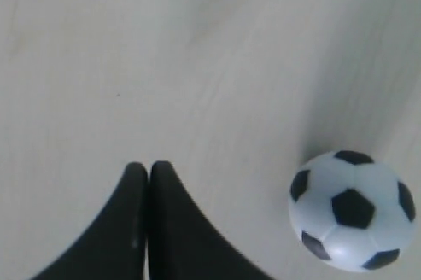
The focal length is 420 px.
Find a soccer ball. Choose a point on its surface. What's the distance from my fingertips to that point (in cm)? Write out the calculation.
Where the fingertips would meet: pixel (151, 193), depth ≈ 12.0 cm
Soccer ball: pixel (351, 210), depth ≈ 11.9 cm
Ahead = object depth - fingertip depth = 11.9 - 12.0 = -0.1 cm
Right of the fingertips ≈ 5.6 cm
Down from the fingertips ≈ 0.4 cm
Straight-line distance = √(ahead² + right² + down²) = √((-0.1)² + 5.6² + 0.4²) = 5.6 cm
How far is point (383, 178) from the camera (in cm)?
12.3
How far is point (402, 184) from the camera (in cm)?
12.4
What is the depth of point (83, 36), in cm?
13.8
